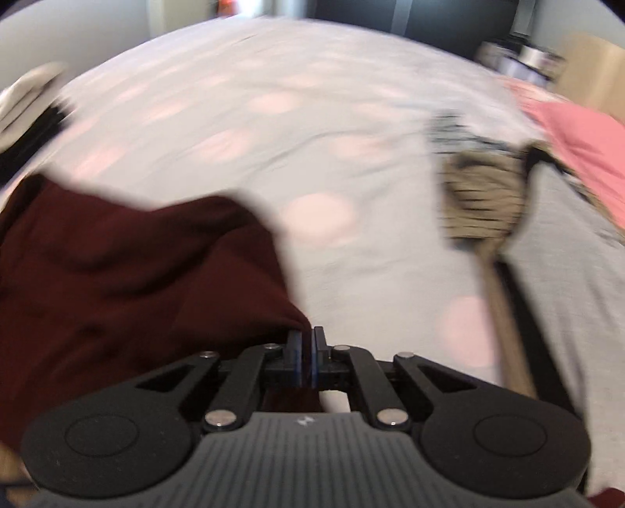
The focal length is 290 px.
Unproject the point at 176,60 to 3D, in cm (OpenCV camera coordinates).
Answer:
(-36.0, -55.5, 59.9)

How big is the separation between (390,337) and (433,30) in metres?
2.387

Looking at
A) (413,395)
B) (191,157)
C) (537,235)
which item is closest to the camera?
(413,395)

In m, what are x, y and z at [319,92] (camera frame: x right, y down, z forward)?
(0.021, -0.314, 0.472)

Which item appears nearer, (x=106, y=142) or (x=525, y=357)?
(x=525, y=357)

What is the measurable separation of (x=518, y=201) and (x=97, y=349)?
405 millimetres

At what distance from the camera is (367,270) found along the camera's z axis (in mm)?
254

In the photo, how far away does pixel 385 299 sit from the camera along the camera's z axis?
238 mm

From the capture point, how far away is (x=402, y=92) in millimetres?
523

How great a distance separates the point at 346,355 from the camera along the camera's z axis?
9.9cm

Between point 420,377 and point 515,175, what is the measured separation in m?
0.332

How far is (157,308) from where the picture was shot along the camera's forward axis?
7.11 inches

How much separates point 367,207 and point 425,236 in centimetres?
6.8

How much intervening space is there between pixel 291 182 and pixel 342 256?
10.8 centimetres

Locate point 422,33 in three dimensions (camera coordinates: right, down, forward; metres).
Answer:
(0.859, -1.734, 1.578)

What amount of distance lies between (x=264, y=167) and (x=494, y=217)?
263 mm

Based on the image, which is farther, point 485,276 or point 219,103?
point 219,103

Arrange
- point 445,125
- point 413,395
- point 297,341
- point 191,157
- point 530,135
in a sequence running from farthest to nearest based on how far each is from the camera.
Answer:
point 530,135, point 445,125, point 191,157, point 297,341, point 413,395

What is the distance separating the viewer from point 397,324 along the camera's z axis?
0.741ft

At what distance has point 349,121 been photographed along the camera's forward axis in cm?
40.9

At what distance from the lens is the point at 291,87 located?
475mm

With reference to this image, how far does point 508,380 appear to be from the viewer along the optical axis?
183 mm

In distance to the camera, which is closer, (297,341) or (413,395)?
(413,395)
